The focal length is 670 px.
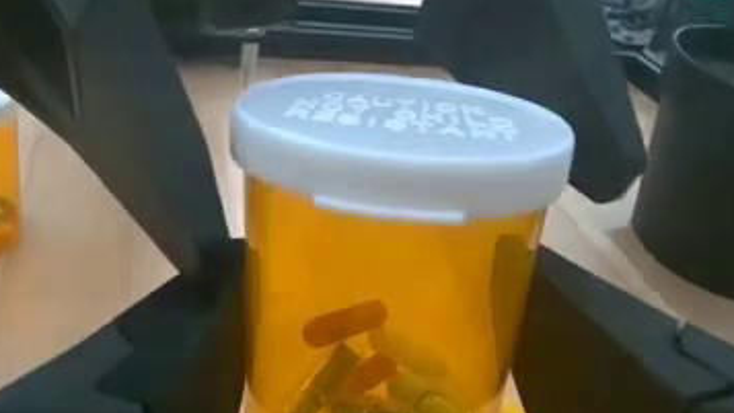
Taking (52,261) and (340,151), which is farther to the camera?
(52,261)

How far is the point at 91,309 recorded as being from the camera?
245mm

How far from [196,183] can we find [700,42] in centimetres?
32.5

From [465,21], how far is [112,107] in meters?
0.089

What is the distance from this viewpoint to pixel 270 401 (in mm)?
94

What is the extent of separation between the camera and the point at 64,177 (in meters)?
0.304

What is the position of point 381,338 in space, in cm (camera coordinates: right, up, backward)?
(0.2, -1.6, -8.6)

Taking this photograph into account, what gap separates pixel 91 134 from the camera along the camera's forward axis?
0.305 ft

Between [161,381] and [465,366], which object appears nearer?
[161,381]

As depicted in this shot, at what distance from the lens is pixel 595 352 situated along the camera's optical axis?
7.9cm

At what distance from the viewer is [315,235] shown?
3.24 inches

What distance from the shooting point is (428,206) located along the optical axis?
7.9 centimetres

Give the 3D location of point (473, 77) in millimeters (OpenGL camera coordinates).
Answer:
(24, 30, -152)

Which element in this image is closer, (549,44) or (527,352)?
(527,352)

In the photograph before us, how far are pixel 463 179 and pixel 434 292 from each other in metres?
0.015

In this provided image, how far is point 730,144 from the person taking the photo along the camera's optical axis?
0.292 m

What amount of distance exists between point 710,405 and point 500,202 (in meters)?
0.030

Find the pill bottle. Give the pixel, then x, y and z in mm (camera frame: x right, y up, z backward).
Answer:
(399,311), at (4, -13, -84)
